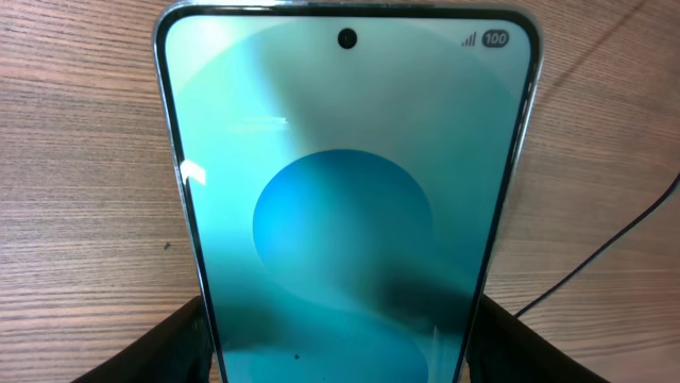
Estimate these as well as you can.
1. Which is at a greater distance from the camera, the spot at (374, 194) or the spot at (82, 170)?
spot at (82, 170)
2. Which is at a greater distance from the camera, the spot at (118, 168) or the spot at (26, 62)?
spot at (118, 168)
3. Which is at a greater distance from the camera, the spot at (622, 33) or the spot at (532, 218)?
spot at (532, 218)
